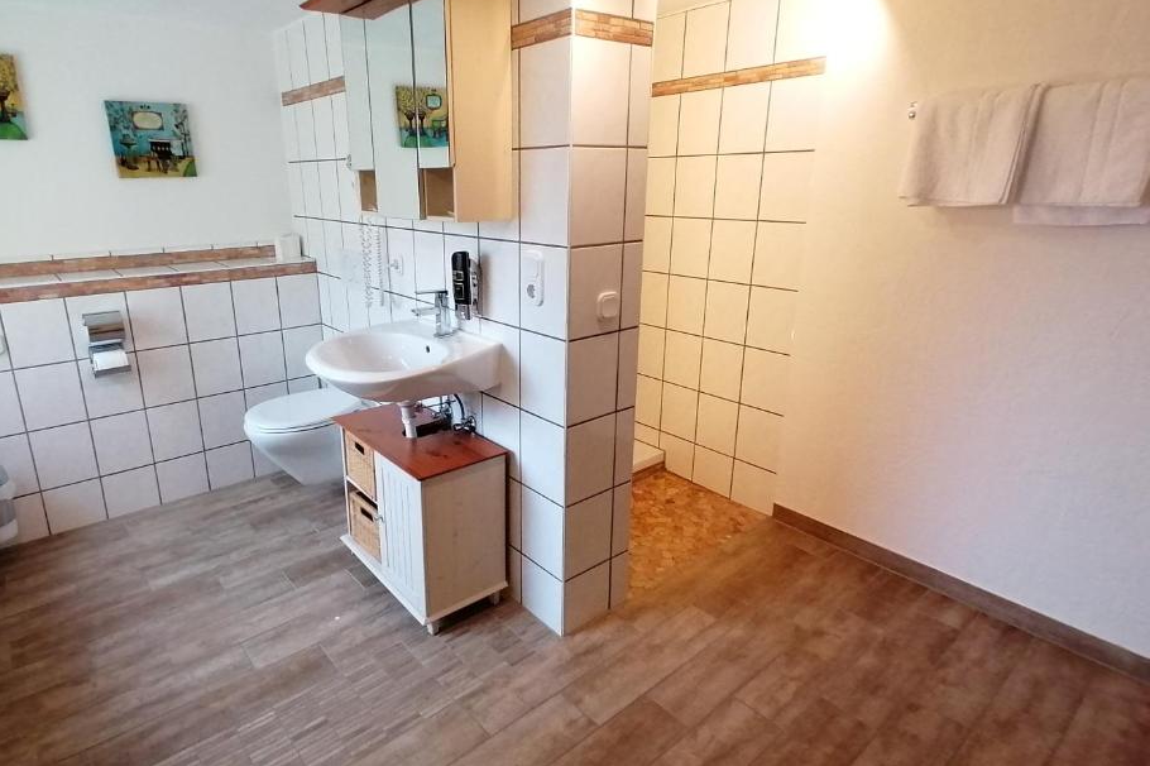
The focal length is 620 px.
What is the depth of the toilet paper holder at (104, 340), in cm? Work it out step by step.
Opposite edges: (102, 312), (113, 374)
Actual size ≈ 26.3 cm
Size in the image = √((113 - 102)² + (374 - 312)²) = 63 px
Distance = focal length · actual size / size in the image = 620 · 26.3 / 63 = 258.8 cm
